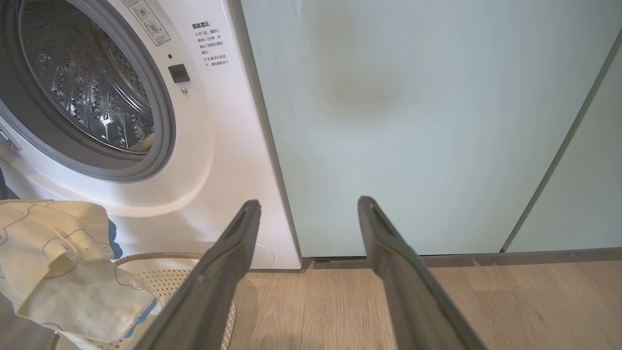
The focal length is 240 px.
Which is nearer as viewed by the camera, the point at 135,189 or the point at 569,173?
the point at 569,173

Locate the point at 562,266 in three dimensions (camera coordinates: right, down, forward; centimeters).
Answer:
(60.3, 21.7, 53.6)

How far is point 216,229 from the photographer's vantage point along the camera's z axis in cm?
49.2

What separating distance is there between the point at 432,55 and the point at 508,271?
0.56m

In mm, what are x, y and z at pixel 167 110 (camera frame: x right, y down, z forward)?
(-214, -98, 348)

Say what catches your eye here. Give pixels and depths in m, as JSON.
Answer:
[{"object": "cabinet", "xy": [412, 122], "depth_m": 0.318}]

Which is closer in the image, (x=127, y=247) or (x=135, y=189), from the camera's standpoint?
(x=135, y=189)

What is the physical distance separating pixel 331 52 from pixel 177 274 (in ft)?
1.82

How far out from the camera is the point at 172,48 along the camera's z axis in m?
0.29

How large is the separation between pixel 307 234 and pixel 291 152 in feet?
0.65

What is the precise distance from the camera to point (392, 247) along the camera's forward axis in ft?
0.25

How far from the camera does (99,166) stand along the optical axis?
439 millimetres

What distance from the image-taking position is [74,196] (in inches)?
18.71

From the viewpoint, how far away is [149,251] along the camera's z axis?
571mm

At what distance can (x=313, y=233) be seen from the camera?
1.576ft

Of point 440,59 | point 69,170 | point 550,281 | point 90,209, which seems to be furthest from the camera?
point 550,281

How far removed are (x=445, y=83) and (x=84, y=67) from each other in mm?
630

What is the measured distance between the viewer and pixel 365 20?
249mm
